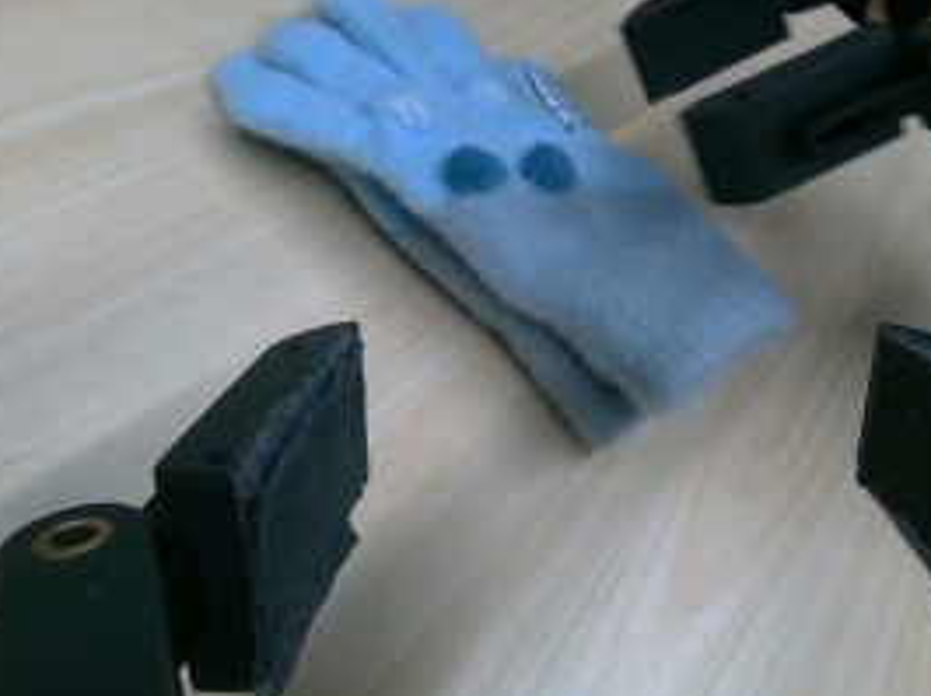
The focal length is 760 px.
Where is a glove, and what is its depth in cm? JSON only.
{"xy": [509, 222], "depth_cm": 15.5}
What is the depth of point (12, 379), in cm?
11.9
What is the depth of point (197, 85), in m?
0.17
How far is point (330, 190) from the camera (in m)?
0.17
